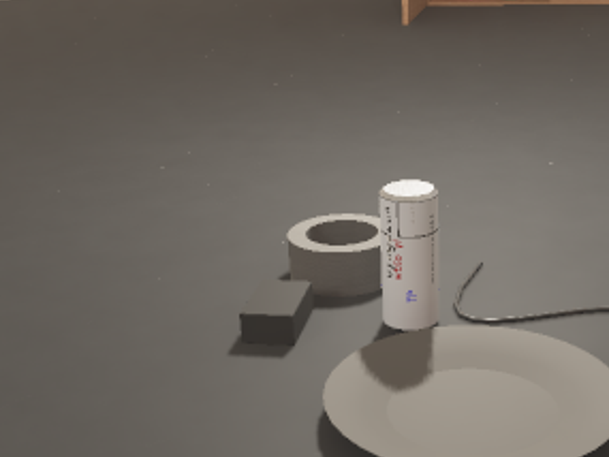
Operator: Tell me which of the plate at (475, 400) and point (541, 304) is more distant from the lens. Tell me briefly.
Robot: Point (541, 304), it's more distant.
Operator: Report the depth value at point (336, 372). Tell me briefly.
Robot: Point (336, 372) sits about 84.7 centimeters away.
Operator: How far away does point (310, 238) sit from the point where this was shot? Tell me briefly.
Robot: It's about 110.0 centimeters away.
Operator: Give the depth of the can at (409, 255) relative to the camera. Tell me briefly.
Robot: Looks like 92.3 centimeters.
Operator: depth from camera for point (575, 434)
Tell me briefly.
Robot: That's 75.4 centimeters.
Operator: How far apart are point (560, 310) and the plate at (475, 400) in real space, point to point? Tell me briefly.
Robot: roughly 20.0 centimeters
